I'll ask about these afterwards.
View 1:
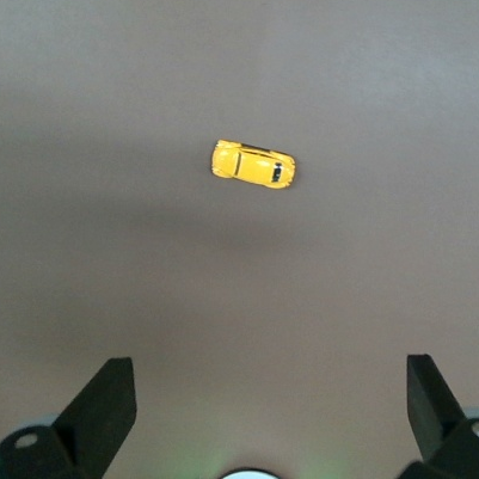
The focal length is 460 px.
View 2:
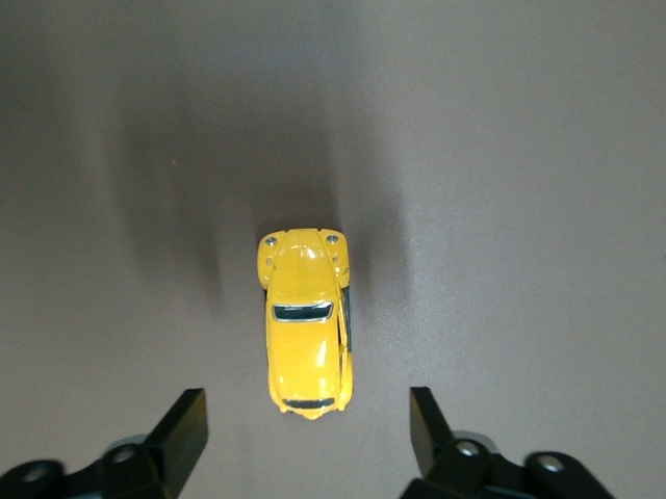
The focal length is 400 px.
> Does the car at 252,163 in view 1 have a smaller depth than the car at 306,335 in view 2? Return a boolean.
false
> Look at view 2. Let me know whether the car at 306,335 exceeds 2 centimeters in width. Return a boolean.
true
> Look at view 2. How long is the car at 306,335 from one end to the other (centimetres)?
9.3 centimeters
